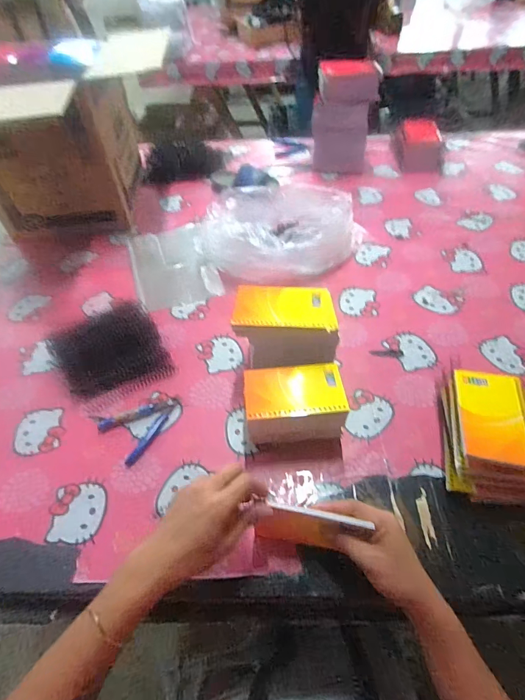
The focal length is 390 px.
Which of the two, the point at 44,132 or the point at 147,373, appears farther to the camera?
the point at 44,132

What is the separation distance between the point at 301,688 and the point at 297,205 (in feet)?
2.801

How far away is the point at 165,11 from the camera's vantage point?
1.834m

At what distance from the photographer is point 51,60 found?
917 millimetres

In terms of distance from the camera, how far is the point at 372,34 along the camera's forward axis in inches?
69.97

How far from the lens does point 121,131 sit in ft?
3.273

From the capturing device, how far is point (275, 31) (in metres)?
1.983

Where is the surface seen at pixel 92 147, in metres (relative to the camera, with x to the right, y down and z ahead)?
(-0.350, -0.414, 0.826)

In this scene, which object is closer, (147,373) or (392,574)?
(392,574)

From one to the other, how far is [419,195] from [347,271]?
37.1cm

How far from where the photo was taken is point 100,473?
1.775 feet

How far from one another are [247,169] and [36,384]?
2.421 ft

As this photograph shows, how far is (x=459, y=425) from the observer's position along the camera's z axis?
49.1cm

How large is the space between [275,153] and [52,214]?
0.649 m

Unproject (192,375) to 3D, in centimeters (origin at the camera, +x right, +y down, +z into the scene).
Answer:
(-11.8, 4.5, 65.0)

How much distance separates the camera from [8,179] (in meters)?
0.842

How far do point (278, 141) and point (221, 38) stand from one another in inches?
64.40

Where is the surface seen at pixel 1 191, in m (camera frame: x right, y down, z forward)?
(-0.561, -0.337, 0.856)

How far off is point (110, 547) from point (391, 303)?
61.5cm

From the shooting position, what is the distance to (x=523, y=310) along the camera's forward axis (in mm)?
724

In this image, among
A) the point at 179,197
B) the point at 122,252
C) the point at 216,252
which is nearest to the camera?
the point at 216,252

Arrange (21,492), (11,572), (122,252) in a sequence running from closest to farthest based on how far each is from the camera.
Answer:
(11,572) → (21,492) → (122,252)

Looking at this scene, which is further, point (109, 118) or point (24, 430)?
point (109, 118)
